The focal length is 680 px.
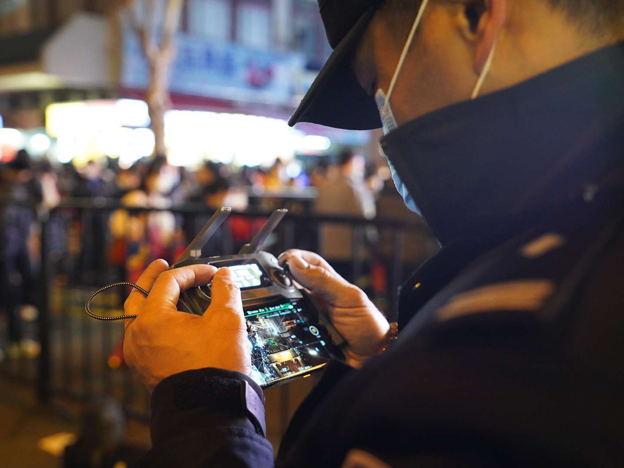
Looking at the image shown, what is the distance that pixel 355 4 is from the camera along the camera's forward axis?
1136 millimetres

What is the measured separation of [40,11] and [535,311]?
74.4ft

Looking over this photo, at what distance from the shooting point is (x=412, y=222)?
12.2 ft

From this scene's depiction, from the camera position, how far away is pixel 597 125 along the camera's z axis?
82 centimetres

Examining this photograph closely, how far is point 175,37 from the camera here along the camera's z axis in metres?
18.9

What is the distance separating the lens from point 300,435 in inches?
32.5

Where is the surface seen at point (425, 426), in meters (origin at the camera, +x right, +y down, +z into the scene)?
(0.11, 0.19, 0.69)

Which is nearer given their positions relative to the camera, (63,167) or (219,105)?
(63,167)

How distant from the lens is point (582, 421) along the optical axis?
65 centimetres

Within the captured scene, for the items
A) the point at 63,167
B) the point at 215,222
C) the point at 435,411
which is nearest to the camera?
the point at 435,411

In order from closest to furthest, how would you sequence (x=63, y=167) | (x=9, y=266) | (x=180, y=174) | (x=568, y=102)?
(x=568, y=102) → (x=9, y=266) → (x=180, y=174) → (x=63, y=167)

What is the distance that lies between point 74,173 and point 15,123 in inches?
373

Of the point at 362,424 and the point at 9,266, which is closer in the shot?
the point at 362,424

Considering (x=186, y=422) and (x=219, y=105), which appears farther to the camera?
(x=219, y=105)

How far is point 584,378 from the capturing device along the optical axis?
0.65 m

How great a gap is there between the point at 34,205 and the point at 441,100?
4.55 metres

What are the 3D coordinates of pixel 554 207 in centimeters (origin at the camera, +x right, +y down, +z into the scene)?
(27, -3, 78)

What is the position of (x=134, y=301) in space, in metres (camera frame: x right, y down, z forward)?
(-0.36, 0.14, 1.37)

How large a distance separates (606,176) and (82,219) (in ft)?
15.2

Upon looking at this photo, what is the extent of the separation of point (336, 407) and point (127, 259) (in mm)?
5503

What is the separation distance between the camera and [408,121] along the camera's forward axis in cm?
100

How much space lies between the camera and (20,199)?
5494mm

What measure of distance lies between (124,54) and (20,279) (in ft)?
40.3
